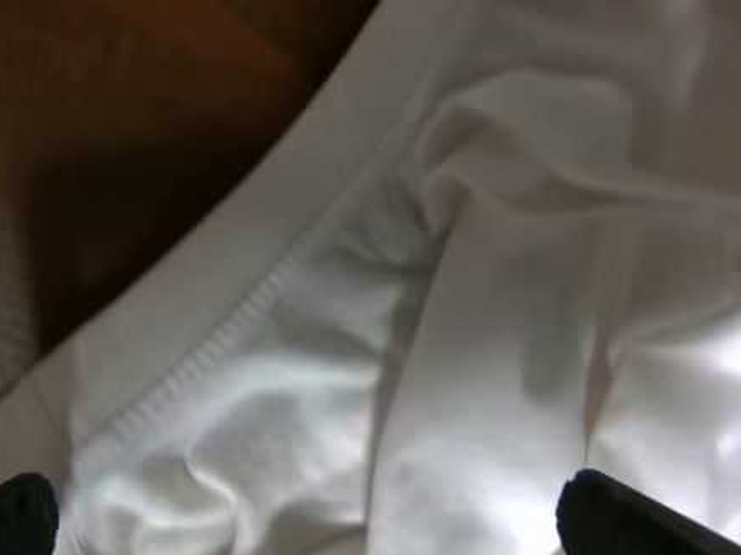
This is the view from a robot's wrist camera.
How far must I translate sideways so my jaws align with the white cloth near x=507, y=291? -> 4.8 centimeters to the right.
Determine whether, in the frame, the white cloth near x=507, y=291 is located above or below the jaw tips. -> Above.
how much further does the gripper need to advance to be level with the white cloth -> About 4.9 centimeters.
